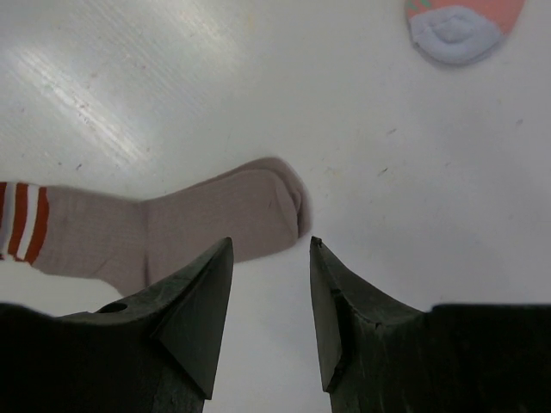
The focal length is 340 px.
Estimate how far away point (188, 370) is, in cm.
8.4
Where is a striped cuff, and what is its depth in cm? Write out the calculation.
Location: (23, 202)
Opposite edges: (24, 184), (24, 261)
Span in pixels = 261 - 184 = 77 px
Physical span ~ 6.8 cm
Distance from the camera = focal length * physical span / span in pixels = 340 * 6.8 / 77 = 30.0 cm
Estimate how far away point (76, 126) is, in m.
0.286
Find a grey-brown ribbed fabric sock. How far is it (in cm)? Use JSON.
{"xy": [73, 232], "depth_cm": 29.8}
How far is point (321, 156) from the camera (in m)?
0.304
